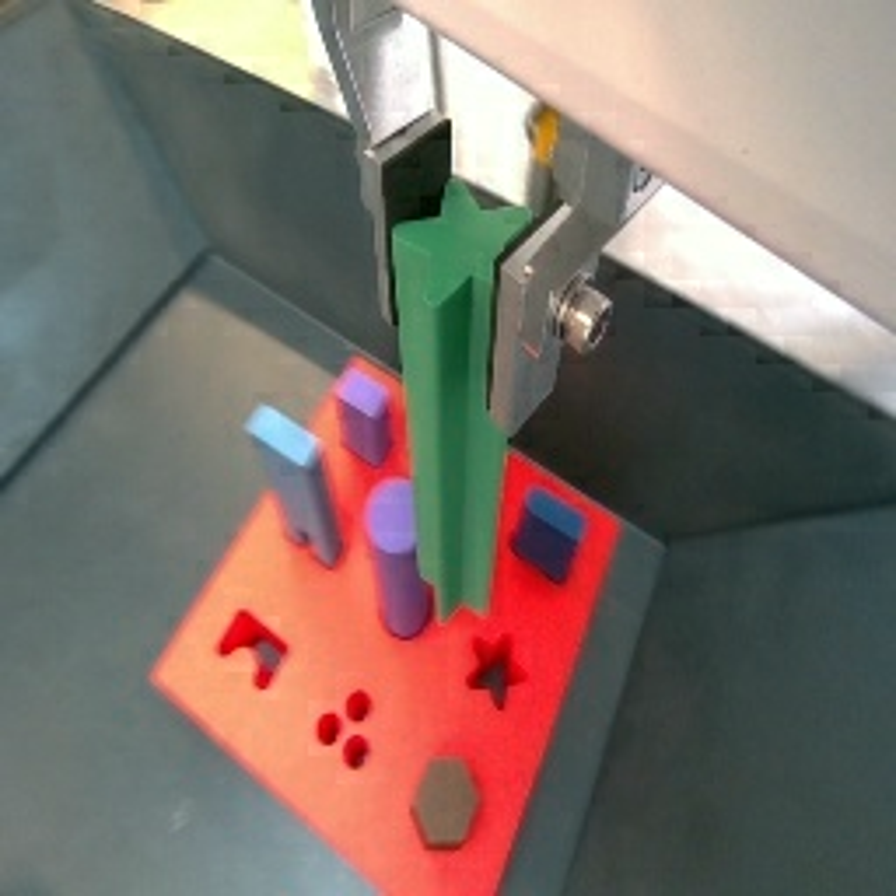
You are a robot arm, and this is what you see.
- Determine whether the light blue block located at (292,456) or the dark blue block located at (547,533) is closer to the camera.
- the light blue block
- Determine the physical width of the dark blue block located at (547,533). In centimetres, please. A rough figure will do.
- approx. 4 centimetres
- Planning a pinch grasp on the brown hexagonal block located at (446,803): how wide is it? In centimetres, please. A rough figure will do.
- approx. 3 centimetres
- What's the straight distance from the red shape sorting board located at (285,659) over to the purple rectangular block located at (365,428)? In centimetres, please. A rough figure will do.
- approx. 13 centimetres
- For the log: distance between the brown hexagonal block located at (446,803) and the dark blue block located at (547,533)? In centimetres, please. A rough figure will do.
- approx. 14 centimetres
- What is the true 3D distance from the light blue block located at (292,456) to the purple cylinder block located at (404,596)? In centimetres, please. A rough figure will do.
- approx. 9 centimetres
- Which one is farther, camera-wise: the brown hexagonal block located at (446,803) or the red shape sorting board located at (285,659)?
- the red shape sorting board
